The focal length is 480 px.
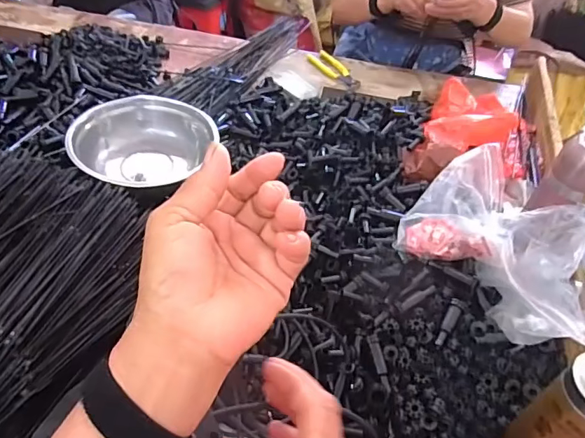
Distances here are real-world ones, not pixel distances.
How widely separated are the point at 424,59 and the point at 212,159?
1258 mm

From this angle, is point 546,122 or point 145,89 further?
point 145,89

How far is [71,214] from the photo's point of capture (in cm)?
58.3

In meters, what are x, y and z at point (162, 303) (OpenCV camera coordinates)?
(-0.064, 0.041, 0.230)

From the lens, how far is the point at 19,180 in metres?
0.592

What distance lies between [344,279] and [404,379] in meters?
0.140

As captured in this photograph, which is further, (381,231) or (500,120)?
(500,120)

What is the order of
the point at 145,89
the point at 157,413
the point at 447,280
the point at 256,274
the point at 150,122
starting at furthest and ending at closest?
the point at 145,89
the point at 150,122
the point at 447,280
the point at 256,274
the point at 157,413

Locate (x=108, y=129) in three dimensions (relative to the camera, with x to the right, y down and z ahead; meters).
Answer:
(-0.288, -0.140, 0.728)

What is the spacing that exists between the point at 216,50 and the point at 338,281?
2.495 feet

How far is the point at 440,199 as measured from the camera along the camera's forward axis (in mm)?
701

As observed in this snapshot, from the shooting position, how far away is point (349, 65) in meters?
1.161

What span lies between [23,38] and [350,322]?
3.393ft

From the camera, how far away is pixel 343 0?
4.202 ft

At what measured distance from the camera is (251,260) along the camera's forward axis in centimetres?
27.7

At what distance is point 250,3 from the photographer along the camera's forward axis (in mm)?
2173

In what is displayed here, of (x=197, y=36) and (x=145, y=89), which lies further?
(x=197, y=36)

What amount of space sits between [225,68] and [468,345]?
792 millimetres

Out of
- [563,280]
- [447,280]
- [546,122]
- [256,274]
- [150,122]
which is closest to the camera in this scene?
[256,274]

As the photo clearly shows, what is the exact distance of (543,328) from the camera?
0.572 m

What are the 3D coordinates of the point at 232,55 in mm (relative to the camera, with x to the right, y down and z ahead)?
(-143, -392, 1137)

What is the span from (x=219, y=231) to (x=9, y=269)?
37.3cm

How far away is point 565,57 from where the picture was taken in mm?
2118
